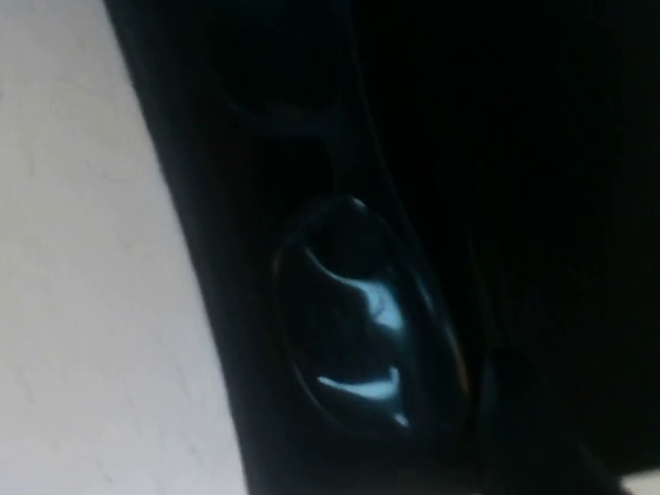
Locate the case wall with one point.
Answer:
(202, 266)

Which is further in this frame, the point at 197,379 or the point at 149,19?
the point at 197,379

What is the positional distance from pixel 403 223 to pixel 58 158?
9.6cm

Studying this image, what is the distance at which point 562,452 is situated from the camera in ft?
0.27

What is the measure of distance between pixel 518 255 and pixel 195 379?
9.5cm

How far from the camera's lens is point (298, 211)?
0.16m

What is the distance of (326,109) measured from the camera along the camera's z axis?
155mm

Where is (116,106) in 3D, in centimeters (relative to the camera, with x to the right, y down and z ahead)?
(-5.6, -3.7, 18.7)

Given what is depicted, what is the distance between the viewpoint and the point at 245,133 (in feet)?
0.52

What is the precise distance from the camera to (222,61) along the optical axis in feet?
0.52

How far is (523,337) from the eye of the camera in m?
0.15

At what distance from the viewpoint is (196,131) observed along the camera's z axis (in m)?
0.16

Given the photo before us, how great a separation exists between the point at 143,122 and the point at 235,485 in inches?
4.03

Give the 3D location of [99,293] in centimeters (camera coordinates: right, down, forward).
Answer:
(-6.2, 1.3, 19.2)

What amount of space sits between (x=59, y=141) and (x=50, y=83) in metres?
0.01

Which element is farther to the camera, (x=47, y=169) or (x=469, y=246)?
(x=47, y=169)

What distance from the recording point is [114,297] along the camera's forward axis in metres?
0.19
